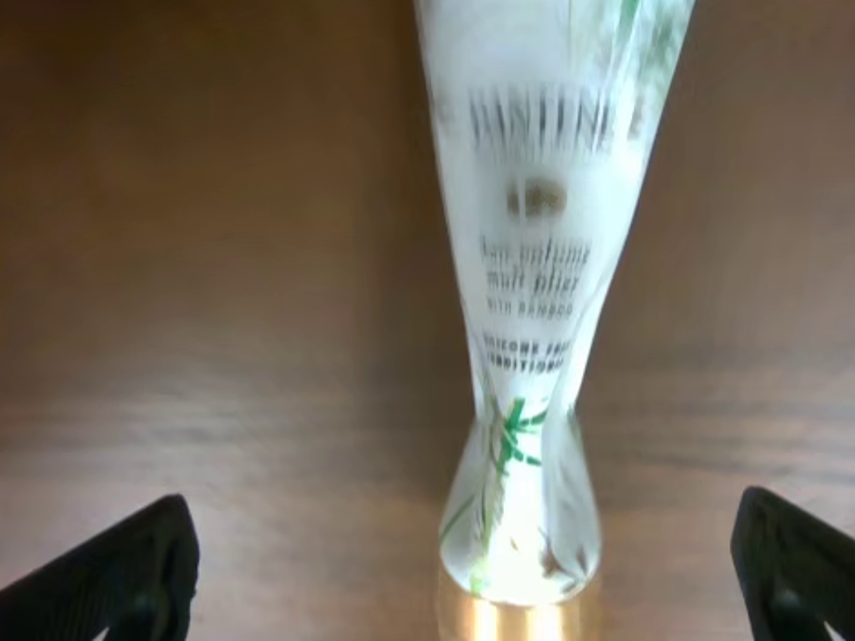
Relative to my fingertips, how far to the side is the Pantene bottle at (549, 60)?
Right 1.5 cm.
How far should the end effector advance along its axis to be level with the Pantene bottle at (549, 60)?
4.6 cm.
To aim straight at the Pantene bottle at (549, 60), how far up or down in the gripper's frame should the gripper travel?
Up 6.7 cm.
